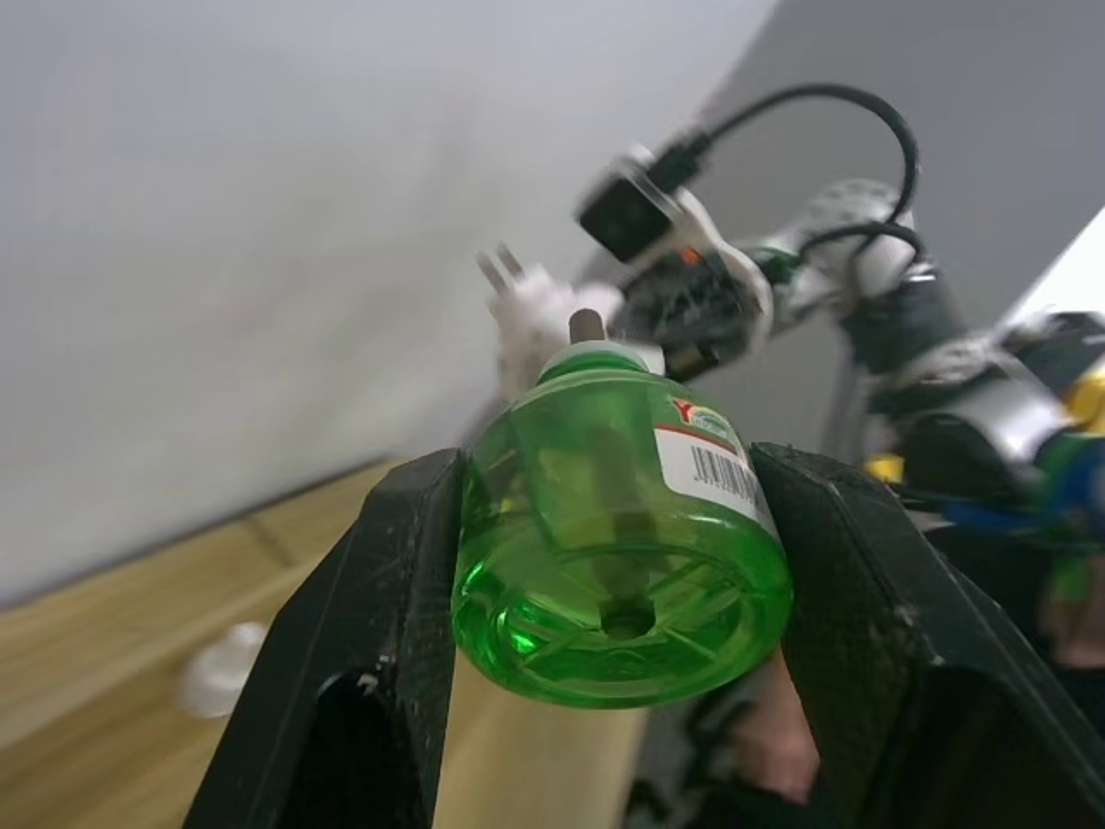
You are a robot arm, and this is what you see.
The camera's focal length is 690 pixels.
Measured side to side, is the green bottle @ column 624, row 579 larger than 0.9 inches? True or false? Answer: True
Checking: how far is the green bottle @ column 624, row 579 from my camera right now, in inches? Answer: Roughly 3.1 inches
